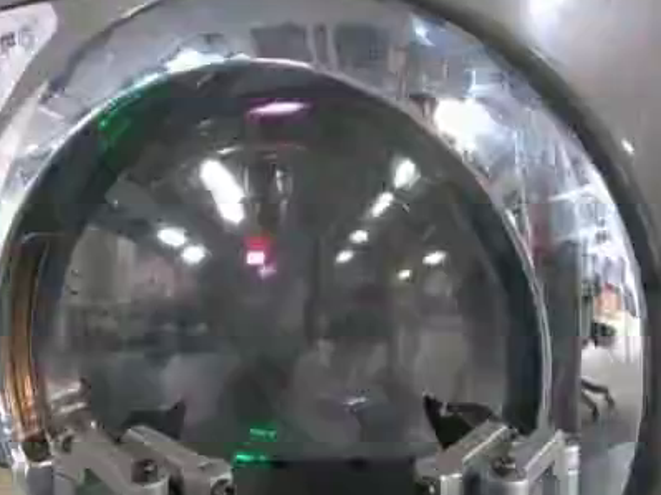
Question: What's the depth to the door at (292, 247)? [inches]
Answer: 16.3

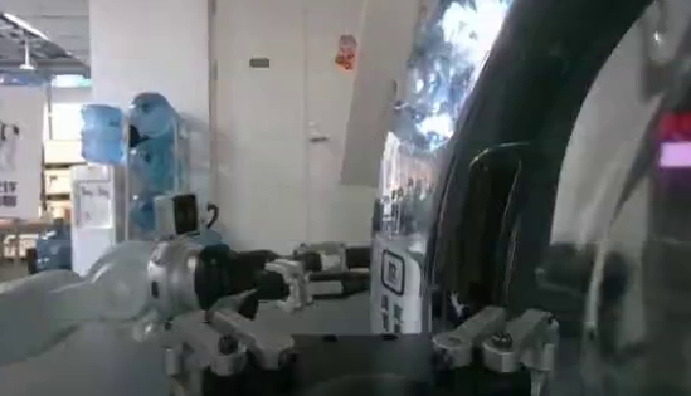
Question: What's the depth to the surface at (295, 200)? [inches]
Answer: 144.1

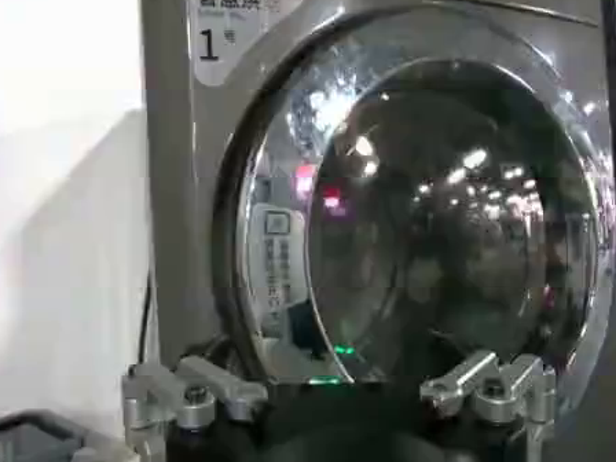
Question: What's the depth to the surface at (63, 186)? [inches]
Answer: 43.7

